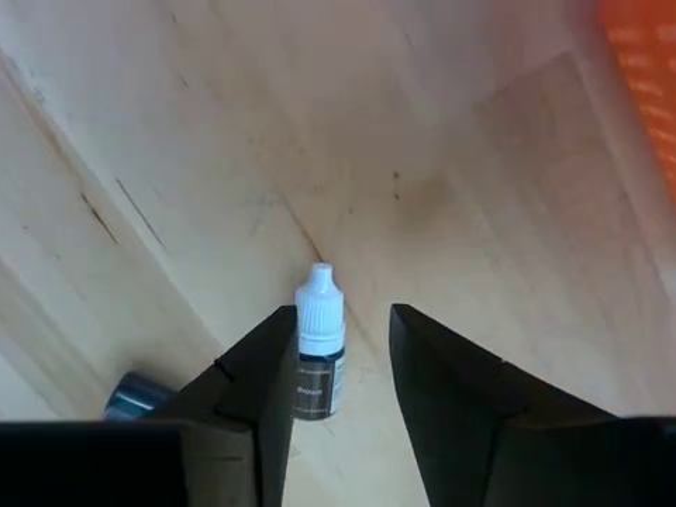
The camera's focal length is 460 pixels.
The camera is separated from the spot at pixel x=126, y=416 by 14.4 centimetres.
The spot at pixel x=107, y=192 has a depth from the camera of 13.6 centimetres.
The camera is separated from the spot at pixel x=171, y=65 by 12.5 centimetres.
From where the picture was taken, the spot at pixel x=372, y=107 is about 13.0 centimetres away.
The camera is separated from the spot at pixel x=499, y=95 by 12.9 centimetres.
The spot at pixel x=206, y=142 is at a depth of 13.2 centimetres.
